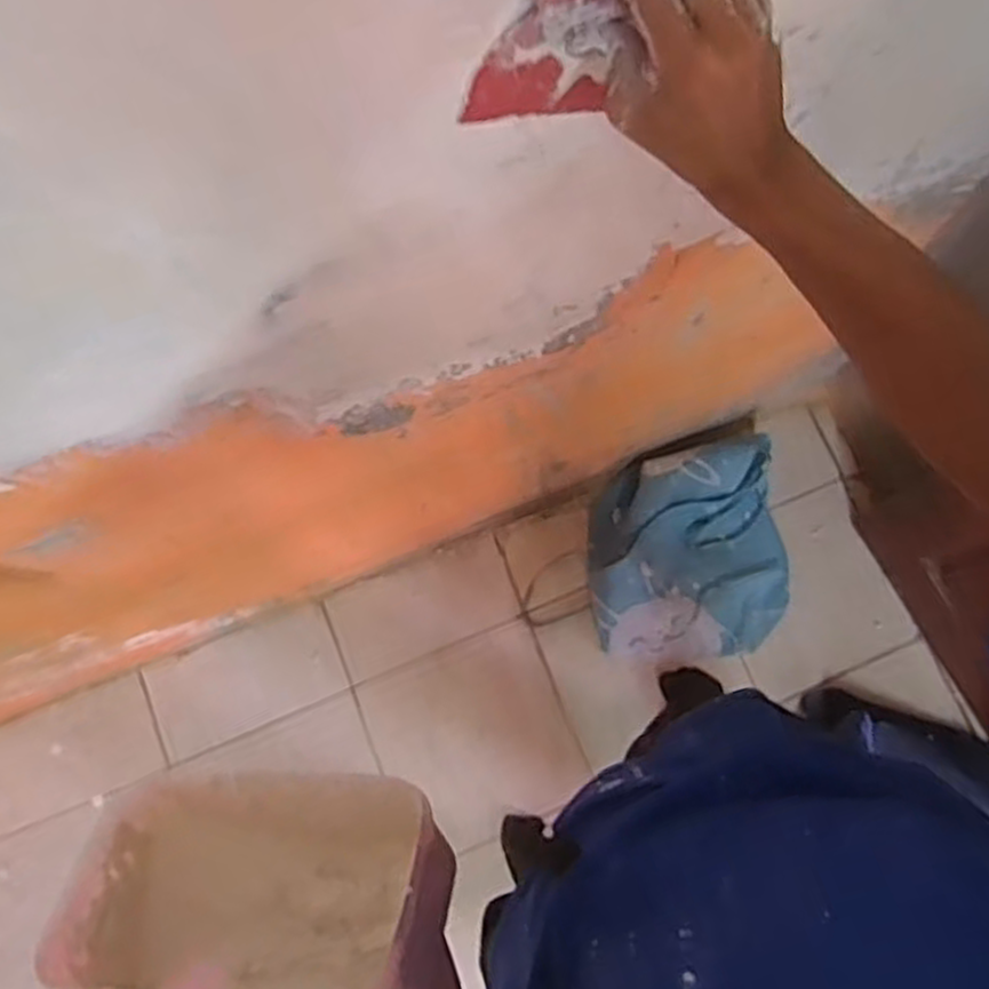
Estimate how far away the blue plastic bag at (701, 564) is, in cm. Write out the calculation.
Edges: (693, 450), (693, 664)
Real size ≈ 36.8 cm
Size in the image = 664 - 450 = 214 px
Focal length ≈ 860 px
Depth = focal length × real size / size in the image = 860 × 36.8 / 214 = 147.9 cm
